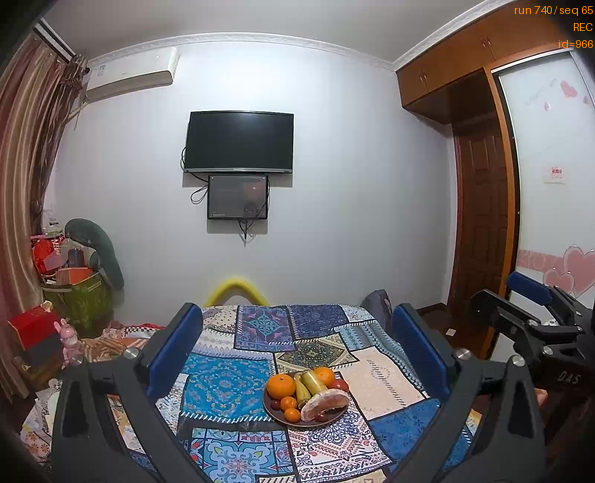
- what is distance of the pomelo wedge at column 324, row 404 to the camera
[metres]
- 0.38 m
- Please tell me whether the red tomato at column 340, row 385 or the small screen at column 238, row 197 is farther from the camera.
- the small screen
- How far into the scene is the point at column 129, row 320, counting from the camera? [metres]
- 1.35 m
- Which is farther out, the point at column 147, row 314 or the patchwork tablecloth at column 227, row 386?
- the point at column 147, row 314
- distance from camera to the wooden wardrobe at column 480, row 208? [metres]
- 1.63 m
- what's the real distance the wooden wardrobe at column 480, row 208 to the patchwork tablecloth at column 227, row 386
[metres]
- 2.30 m
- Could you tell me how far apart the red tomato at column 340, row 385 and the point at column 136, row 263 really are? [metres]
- 1.56 m
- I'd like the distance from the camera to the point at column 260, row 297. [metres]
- 1.59 m
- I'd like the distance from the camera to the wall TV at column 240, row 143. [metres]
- 1.39 m
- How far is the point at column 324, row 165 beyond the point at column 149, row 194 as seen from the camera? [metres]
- 0.29 m
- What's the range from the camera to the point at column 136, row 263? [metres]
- 1.34 m
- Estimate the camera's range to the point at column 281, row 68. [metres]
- 1.44 m
